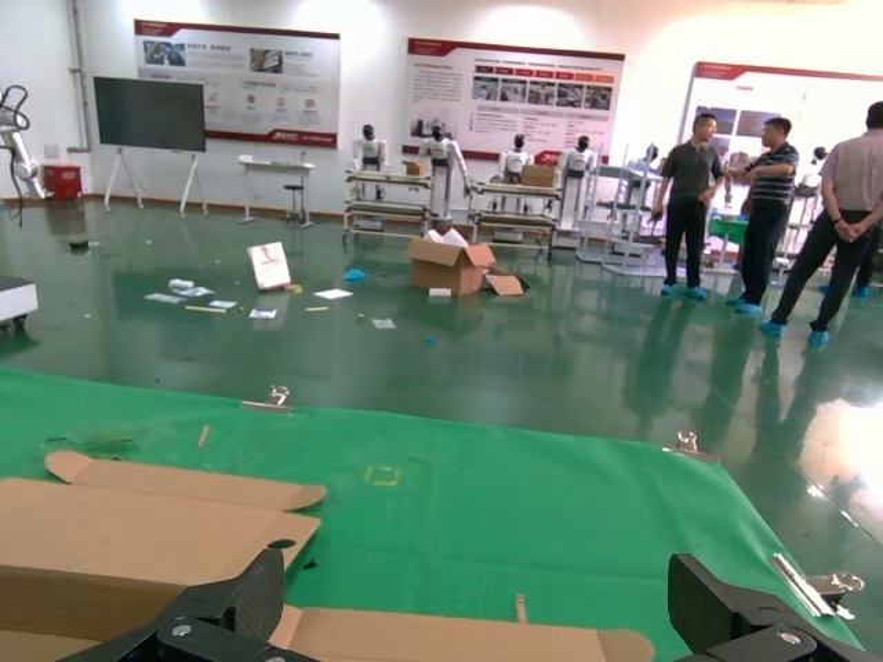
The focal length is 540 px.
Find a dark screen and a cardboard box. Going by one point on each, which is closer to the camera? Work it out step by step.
Dark screen: at (148, 113), depth ~ 610.4 cm
Cardboard box: at (446, 264), depth ~ 428.5 cm
Compare the depths: 428.5 < 610.4
Closer to the camera: cardboard box
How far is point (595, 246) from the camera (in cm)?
613.3
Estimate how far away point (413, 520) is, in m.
0.56
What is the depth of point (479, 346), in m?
3.36
